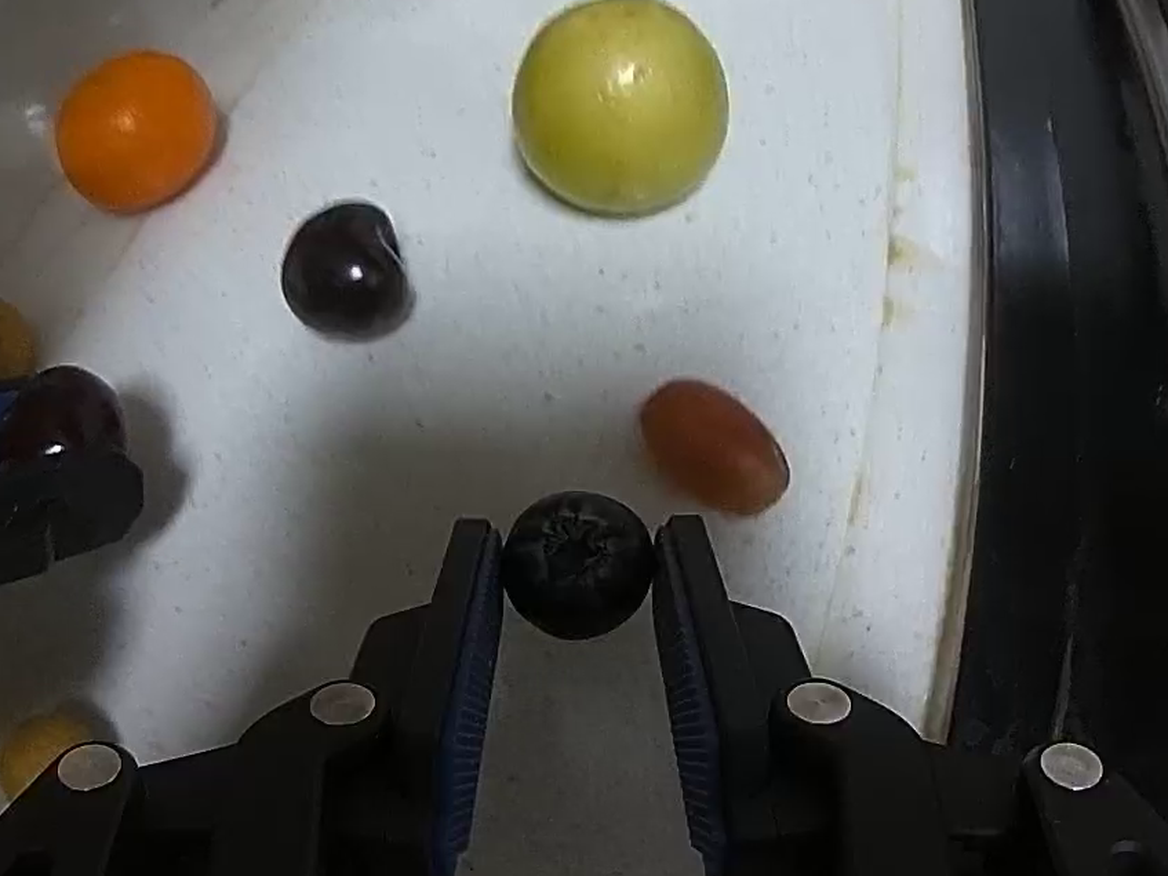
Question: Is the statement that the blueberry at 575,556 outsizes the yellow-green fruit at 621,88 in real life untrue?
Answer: Yes

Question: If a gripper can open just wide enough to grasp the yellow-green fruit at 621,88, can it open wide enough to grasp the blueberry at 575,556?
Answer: Yes

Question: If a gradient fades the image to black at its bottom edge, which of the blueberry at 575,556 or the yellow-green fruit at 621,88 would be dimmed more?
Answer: The blueberry

